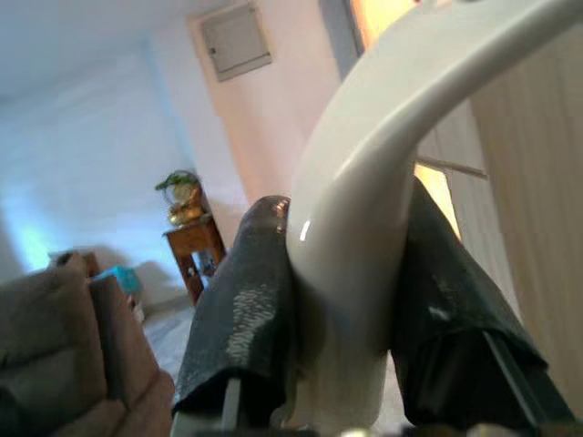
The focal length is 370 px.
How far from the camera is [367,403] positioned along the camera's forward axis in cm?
8.2

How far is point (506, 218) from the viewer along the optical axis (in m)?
0.90

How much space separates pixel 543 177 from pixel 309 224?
3.314 feet

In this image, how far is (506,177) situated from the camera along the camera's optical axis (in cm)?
88.2

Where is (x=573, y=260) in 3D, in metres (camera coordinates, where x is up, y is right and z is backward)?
(-0.119, 0.695, -0.903)

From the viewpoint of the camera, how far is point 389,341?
0.236 feet

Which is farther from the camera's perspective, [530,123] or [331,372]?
[530,123]

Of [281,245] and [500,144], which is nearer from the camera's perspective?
[281,245]

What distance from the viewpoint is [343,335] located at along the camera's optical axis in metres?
0.07

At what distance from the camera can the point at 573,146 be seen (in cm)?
84.9

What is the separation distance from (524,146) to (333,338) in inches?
38.32

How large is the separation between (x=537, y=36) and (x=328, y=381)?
3.14 inches

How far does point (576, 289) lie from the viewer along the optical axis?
3.010ft

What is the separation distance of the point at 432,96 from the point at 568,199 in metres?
1.02

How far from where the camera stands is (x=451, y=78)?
0.07 meters

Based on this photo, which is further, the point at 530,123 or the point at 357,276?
the point at 530,123

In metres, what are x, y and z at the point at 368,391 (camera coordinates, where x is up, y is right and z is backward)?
(-0.039, 0.017, -0.080)

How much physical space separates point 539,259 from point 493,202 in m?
0.18

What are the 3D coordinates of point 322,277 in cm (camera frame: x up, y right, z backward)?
(-1.1, 0.5, -6.5)

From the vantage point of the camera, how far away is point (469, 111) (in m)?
0.89
